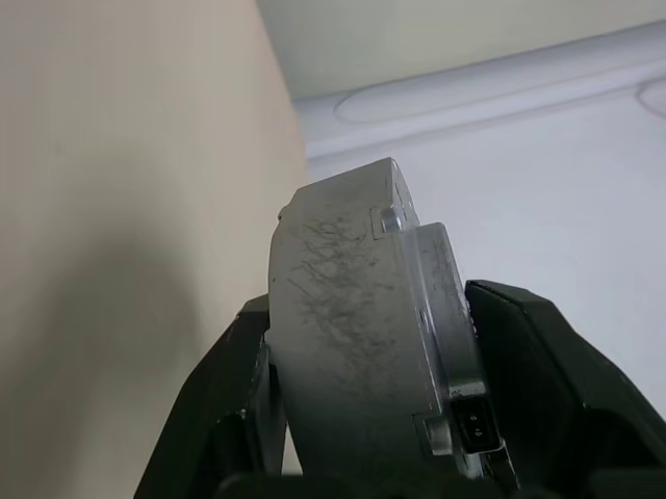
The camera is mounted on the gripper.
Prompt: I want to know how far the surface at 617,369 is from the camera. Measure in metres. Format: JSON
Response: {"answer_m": 0.065}

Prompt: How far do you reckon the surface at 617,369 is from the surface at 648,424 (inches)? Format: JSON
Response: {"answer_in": 0.3}

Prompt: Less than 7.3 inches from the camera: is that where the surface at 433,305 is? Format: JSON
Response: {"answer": true}

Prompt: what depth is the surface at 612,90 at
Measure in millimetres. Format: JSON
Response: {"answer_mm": 848}

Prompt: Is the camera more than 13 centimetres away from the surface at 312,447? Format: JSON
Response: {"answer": false}

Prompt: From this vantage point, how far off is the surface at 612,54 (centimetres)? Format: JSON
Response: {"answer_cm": 85.9}

